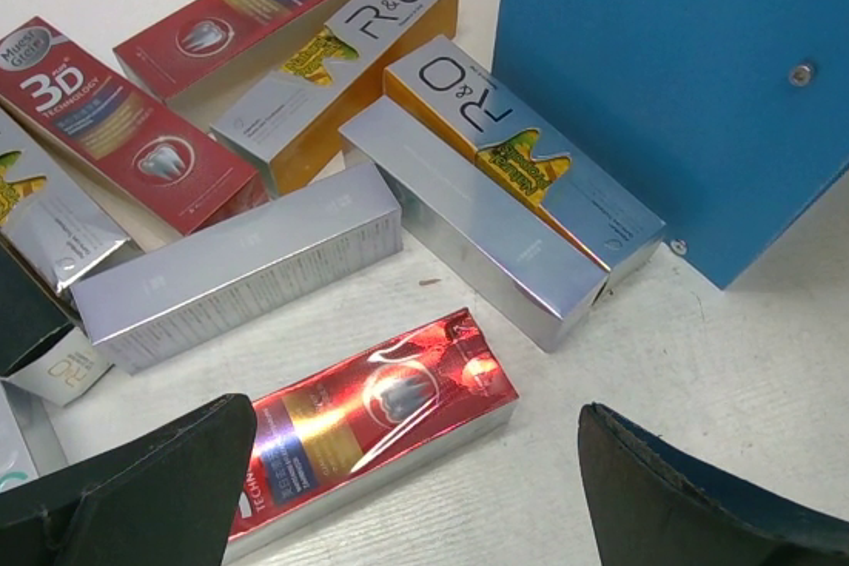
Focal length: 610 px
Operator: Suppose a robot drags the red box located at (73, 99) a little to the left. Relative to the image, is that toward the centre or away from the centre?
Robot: away from the centre
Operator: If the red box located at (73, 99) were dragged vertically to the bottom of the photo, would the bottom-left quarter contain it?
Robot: yes
